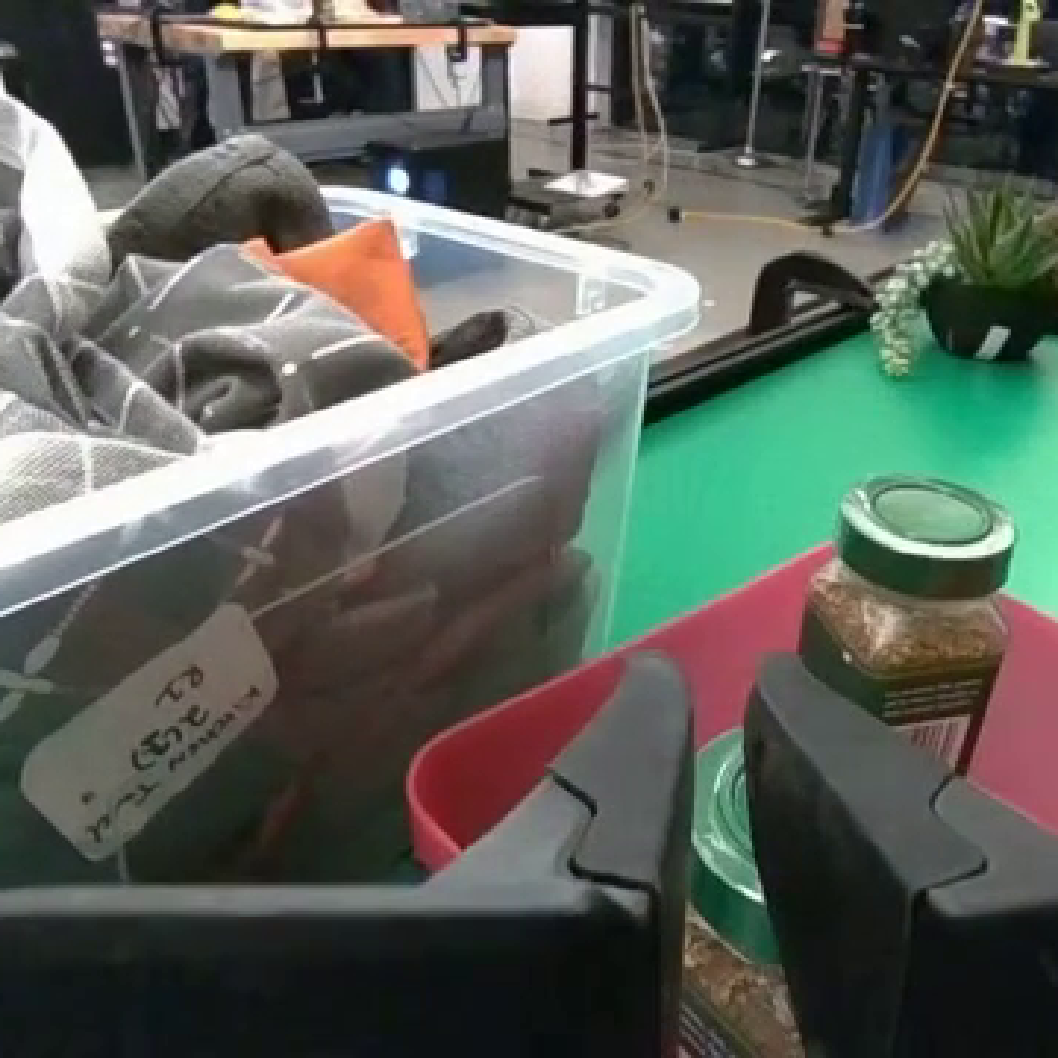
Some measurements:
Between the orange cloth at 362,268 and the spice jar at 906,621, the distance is 18.2 centimetres.
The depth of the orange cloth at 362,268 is 27.7 centimetres.
